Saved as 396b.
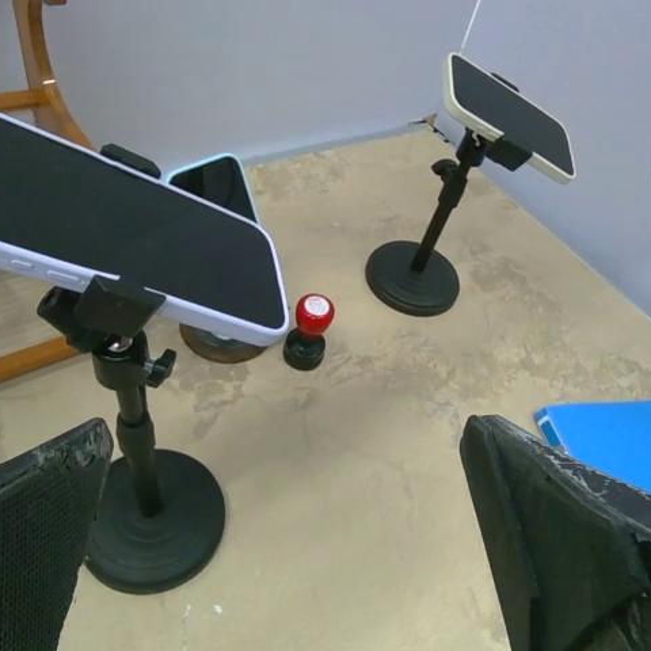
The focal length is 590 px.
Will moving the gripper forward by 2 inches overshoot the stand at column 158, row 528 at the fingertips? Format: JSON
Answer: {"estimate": false}
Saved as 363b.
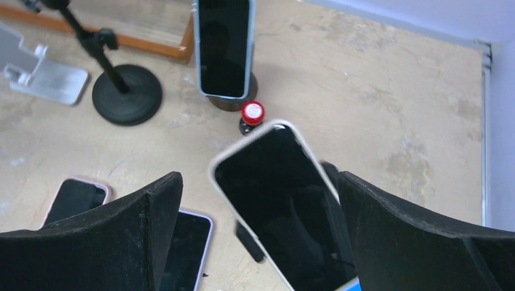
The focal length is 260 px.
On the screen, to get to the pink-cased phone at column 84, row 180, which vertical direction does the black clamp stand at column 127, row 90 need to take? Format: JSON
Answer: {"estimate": "down"}
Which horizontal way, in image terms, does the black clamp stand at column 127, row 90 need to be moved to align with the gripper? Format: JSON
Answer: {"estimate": "right"}
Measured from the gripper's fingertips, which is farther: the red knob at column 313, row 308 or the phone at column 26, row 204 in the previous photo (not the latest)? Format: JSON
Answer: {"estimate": "red knob"}
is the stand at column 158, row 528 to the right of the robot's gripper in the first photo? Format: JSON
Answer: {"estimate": false}
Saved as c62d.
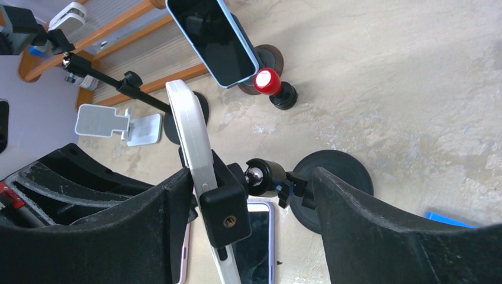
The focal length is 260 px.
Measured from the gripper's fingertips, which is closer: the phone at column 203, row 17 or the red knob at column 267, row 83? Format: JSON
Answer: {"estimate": "red knob"}
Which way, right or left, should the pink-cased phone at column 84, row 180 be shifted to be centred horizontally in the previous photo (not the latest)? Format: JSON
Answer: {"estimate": "right"}
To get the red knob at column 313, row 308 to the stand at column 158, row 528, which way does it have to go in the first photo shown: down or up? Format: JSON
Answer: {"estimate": "down"}
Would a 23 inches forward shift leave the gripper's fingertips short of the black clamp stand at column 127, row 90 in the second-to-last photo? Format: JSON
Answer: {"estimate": false}
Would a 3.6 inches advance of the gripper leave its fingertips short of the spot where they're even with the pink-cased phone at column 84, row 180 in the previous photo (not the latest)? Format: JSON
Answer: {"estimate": true}
